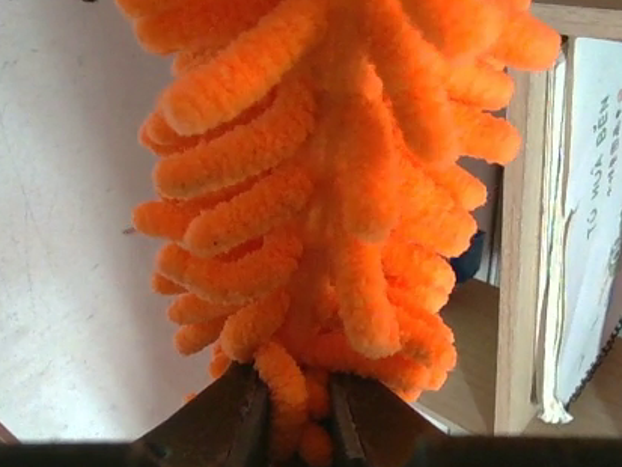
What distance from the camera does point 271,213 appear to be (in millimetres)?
101

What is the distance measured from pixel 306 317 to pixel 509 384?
12.35 inches

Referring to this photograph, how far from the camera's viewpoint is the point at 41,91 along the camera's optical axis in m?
0.226

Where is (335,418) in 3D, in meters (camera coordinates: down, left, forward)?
(0.028, -0.004, 0.090)

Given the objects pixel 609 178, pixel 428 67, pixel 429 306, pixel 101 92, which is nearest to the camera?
pixel 428 67

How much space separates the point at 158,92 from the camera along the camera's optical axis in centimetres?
26.3

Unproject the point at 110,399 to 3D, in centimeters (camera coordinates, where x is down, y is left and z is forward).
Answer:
(8.5, 10.3, 29.7)

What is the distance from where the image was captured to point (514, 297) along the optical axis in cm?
33.2

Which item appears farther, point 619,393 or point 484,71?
point 619,393

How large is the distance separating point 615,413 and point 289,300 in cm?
40.5

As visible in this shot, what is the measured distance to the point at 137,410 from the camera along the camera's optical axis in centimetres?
31.3

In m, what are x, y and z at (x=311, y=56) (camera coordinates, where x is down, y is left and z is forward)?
(-0.028, 0.000, 0.095)

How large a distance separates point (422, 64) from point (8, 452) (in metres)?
0.075

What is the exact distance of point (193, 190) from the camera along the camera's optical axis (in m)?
0.104

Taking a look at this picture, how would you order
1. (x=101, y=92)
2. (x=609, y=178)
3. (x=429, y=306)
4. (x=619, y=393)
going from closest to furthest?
(x=429, y=306)
(x=101, y=92)
(x=609, y=178)
(x=619, y=393)

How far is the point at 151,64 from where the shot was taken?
25.6 cm

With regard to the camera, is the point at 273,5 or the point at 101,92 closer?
the point at 273,5

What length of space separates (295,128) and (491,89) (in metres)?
0.038

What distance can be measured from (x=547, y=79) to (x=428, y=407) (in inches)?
11.69

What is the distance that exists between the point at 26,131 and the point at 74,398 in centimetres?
13.0

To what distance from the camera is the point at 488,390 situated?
1.531 ft

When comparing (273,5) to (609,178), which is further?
(609,178)

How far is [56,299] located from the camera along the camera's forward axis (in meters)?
0.257
